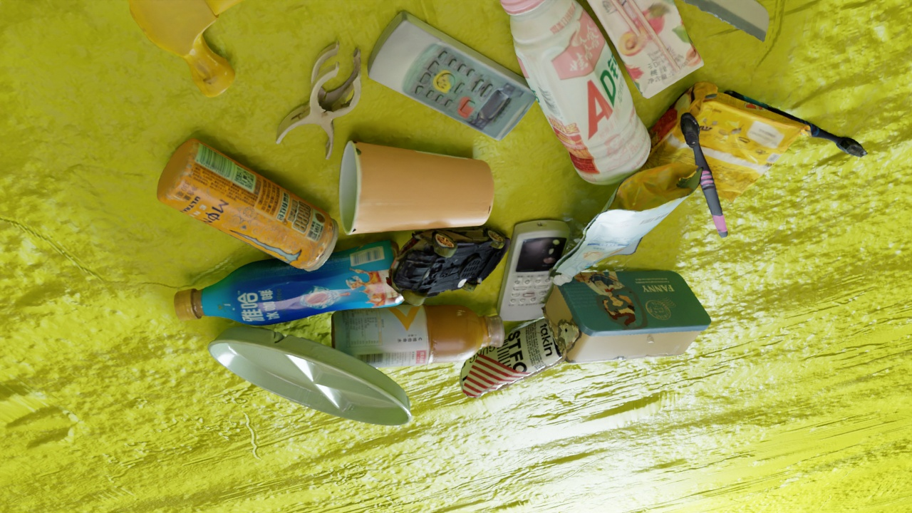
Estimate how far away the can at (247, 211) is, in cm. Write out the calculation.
Endpoints: (166, 164), (333, 248)
Actual size ≈ 16.0 cm
Size in pixels = √((333 − 166)² + (248 − 164)²) = 187 px
Focal length ≈ 650 px
Depth = focal length × actual size ÷ size in pixels = 650 × 16.0 ÷ 187 = 55.6 cm
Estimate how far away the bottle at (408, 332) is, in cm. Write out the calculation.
Endpoints: (331, 339), (504, 330)
Actual size ≈ 19.1 cm
Size in pixels = √((504 − 331)² + (339 − 330)²) = 173 px
Depth = focal length × actual size ÷ size in pixels = 650 × 19.1 ÷ 173 = 71.8 cm
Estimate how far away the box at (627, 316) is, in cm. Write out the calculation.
Endpoints: (548, 321), (704, 308)
Actual size ≈ 17.4 cm
Size in pixels = √((704 − 548)² + (321 − 308)²) = 157 px
Depth = focal length × actual size ÷ size in pixels = 650 × 17.4 ÷ 157 = 72.0 cm
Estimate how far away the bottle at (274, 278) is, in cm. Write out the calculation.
Endpoints: (174, 306), (389, 272)
Actual size ≈ 21.2 cm
Size in pixels = √((389 − 174)² + (306 − 272)²) = 218 px
Depth = focal length × actual size ÷ size in pixels = 650 × 21.2 ÷ 218 = 63.2 cm
